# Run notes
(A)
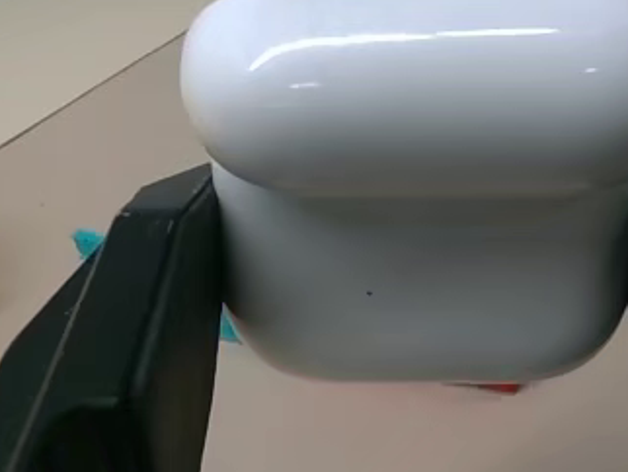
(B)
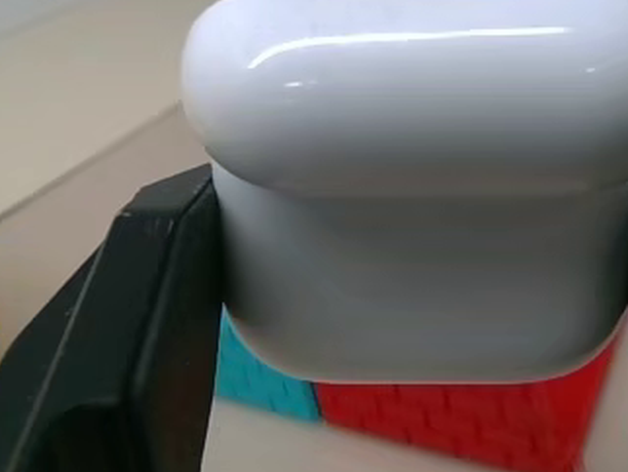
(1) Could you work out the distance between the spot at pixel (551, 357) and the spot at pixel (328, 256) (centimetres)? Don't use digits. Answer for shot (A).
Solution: three centimetres
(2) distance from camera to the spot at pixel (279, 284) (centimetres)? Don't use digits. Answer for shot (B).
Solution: nine centimetres
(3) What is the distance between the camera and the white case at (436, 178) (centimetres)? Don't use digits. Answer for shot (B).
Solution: seven centimetres
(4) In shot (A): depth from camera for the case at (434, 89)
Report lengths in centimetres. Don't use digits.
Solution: seven centimetres
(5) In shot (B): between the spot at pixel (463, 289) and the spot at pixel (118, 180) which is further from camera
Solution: the spot at pixel (118, 180)
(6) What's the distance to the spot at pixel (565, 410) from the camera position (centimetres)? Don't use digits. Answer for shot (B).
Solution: nineteen centimetres
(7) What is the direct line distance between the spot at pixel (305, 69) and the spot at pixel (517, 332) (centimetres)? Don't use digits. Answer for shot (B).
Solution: four centimetres
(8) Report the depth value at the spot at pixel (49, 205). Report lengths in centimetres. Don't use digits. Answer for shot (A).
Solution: thirty-four centimetres
